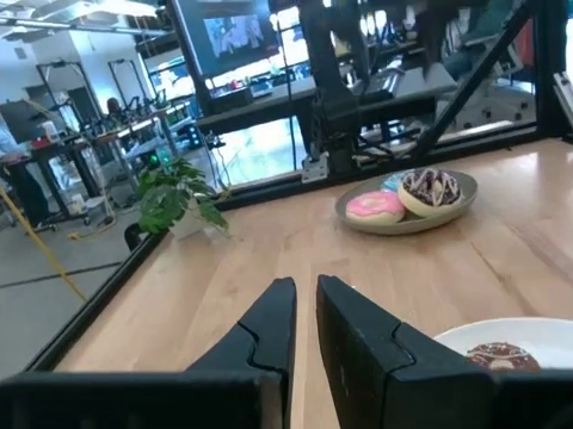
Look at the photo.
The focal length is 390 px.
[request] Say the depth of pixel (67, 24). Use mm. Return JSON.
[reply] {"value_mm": 3741}
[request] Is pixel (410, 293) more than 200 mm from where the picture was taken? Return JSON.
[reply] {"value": true}
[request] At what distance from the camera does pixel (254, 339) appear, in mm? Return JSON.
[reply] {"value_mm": 68}
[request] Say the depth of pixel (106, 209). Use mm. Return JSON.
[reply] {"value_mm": 3453}
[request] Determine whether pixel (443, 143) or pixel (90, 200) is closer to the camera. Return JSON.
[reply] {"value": "pixel (443, 143)"}
